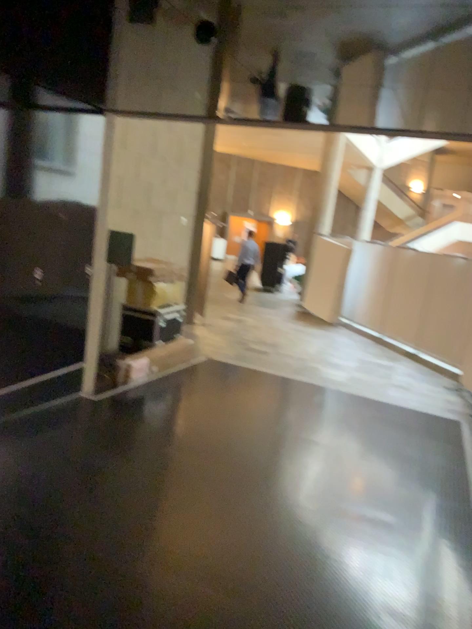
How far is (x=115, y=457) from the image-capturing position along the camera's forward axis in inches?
161

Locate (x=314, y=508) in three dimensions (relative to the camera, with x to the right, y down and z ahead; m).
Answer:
(0.55, 1.39, 3.74)

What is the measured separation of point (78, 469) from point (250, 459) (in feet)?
4.58

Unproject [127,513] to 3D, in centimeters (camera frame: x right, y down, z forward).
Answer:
(-69, 126, 331)

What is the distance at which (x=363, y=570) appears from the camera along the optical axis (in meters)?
3.09

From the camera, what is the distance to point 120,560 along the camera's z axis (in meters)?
2.84

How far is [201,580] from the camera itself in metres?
2.79

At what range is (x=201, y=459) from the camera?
4273 mm

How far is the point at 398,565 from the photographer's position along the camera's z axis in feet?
10.4

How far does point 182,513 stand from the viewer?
342 cm

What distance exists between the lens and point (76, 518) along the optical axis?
3.18 metres

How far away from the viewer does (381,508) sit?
385 cm

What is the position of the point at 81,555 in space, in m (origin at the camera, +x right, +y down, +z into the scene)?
(-0.84, 1.31, 2.83)

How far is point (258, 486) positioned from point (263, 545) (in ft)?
2.56
